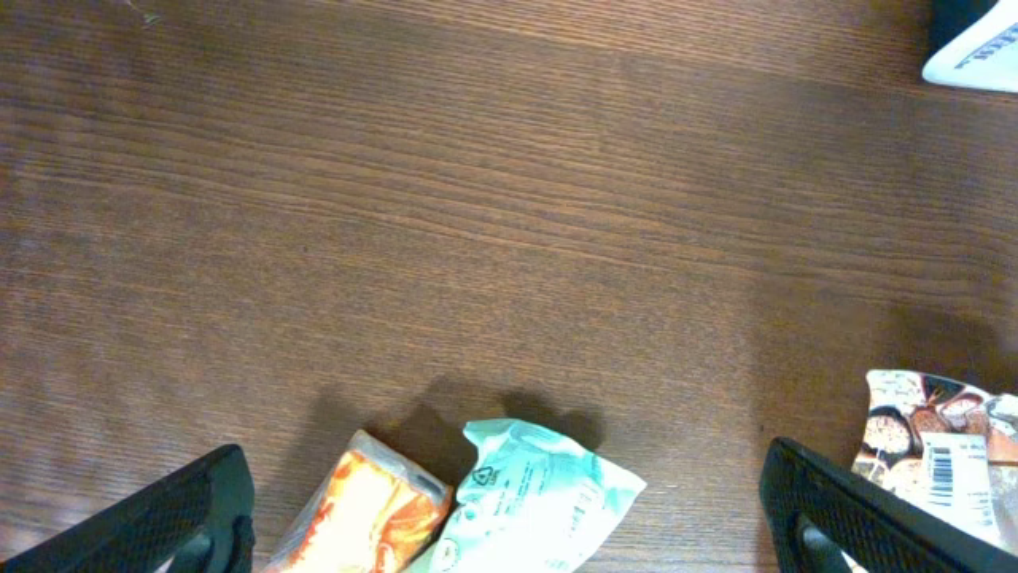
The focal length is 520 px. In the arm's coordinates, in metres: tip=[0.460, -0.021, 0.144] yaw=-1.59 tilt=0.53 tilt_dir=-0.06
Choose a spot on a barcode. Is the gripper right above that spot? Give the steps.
Barcode: pixel (942, 468)
Spot straight below the gripper: (500, 382)
Gap right in the image ≈ 0.202 m
Gap up in the image ≈ -0.035 m
Image right, in the arm's axes = (cos(yaw), sin(yaw)) = (cos(-1.59), sin(-1.59)) = (-0.019, -1.000)
Image up, in the arm's axes = (-sin(yaw), cos(yaw)) = (1.000, -0.019)
Move = gap right × image right + gap up × image up = 0.202 × (-0.019, -1.000) + (-0.035) × (1.000, -0.019) = (-0.039, -0.201) m
Target = tip + move = (0.460, -0.021) + (-0.039, -0.201) = (0.421, -0.222) m
Length of the move = √((-0.039)² + (-0.201)²) = 0.205 m
Lined up (within 0.02 m)? 0.205 ≥ 0.02, so no
